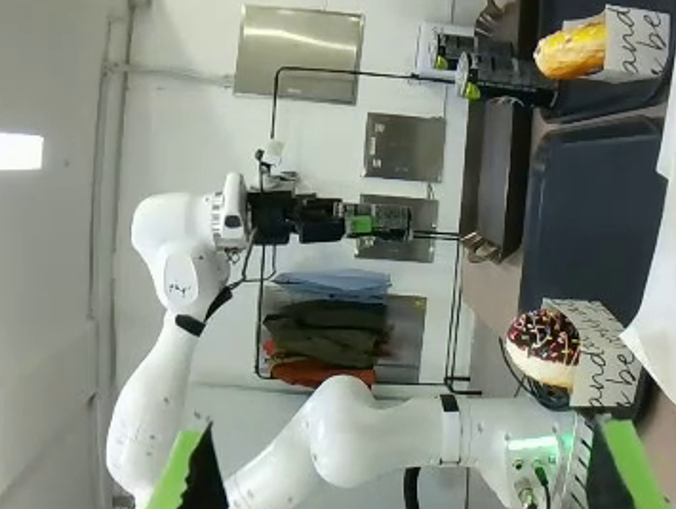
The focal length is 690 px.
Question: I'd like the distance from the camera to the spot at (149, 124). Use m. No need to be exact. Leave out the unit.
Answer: 3.7

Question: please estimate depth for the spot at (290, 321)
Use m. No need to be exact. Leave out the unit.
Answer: 3.6

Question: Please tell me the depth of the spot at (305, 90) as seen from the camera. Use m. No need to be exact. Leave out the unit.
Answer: 3.6

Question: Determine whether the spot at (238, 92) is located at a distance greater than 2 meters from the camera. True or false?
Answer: True.

